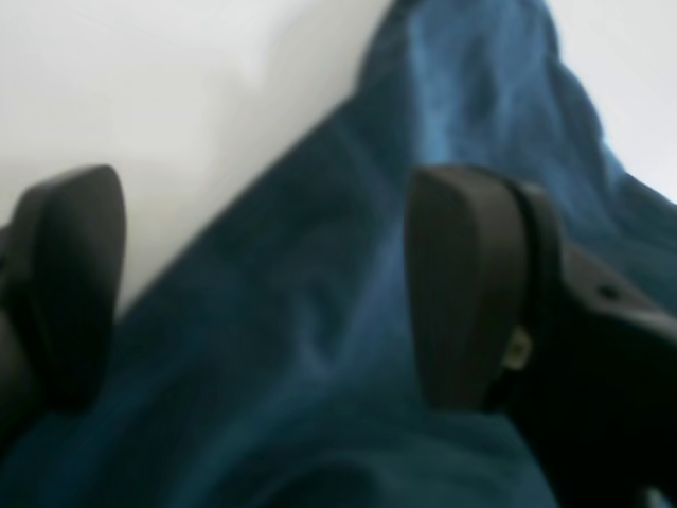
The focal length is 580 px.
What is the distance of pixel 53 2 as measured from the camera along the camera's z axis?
0.105 metres

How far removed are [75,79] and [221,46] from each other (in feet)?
0.108

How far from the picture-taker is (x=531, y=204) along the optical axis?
0.276 feet

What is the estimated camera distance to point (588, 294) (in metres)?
0.079

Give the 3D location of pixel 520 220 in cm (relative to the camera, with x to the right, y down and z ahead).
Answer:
(2.5, -0.5, 8.3)

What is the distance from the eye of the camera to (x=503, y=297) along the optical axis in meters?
0.082

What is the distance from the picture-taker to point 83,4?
0.108m

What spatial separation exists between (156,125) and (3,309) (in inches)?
2.12

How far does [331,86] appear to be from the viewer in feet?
0.452

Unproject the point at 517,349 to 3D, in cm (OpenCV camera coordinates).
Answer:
(2.5, 1.4, 8.6)

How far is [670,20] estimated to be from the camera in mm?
228

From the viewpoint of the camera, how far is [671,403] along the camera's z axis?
68 millimetres

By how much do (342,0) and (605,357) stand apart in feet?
0.346

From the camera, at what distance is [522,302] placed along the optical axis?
0.272 feet

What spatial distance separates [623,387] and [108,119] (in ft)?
0.320

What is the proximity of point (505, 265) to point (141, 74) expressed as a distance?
8.1cm

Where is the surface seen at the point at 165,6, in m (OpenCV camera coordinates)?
(-0.037, -0.052, 0.117)
